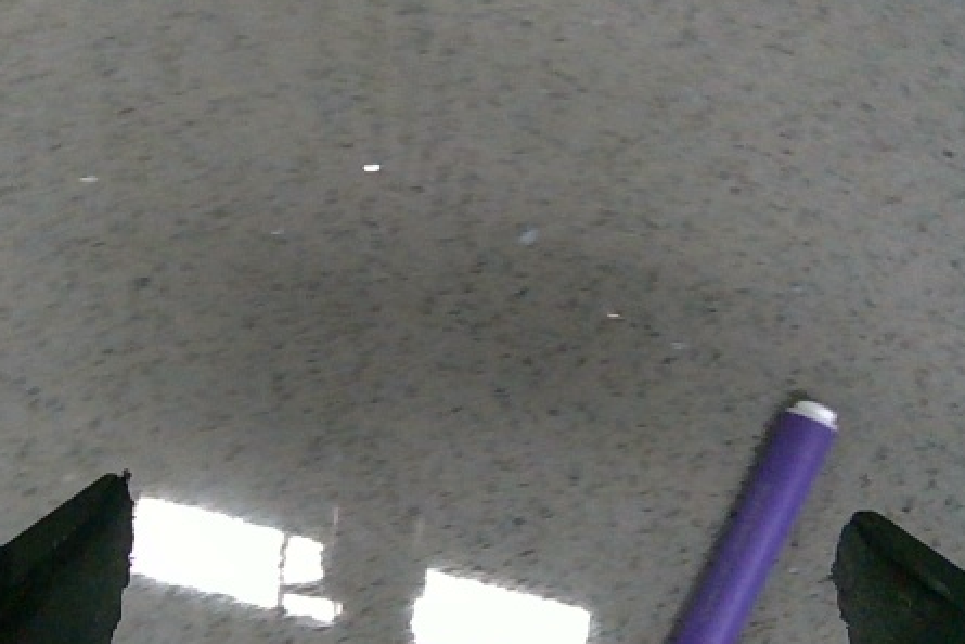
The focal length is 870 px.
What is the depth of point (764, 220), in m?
0.281
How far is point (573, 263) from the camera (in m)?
0.277
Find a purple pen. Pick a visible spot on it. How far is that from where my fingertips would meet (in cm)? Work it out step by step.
Where the fingertips would meet: at (482, 511), depth ≈ 10.2 cm
Purple pen: at (805, 430), depth ≈ 26.2 cm
Ahead = object depth − fingertip depth = 26.2 − 10.2 = 16.0 cm
Right of the fingertips ≈ 11.3 cm
Down from the fingertips ≈ 1.0 cm
Total distance = √(ahead² + right² + down²) = √(16.0² + 11.3² + 1.0²) = 19.6 cm
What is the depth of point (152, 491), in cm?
26.5
